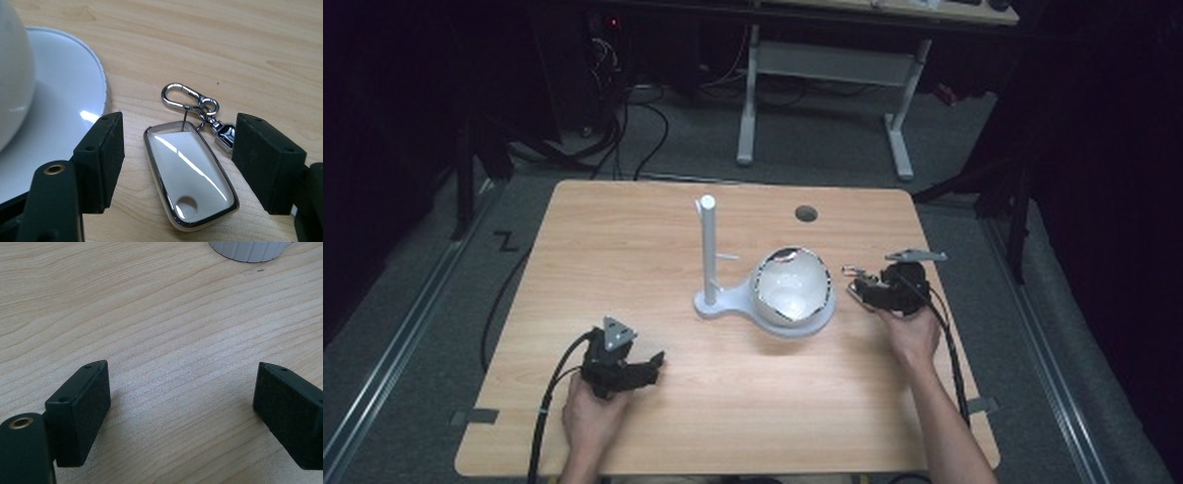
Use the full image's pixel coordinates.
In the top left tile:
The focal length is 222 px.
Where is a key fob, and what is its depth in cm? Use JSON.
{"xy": [190, 176], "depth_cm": 12.9}
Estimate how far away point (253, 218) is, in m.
0.131
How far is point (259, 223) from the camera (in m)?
0.130
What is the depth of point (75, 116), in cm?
15.4
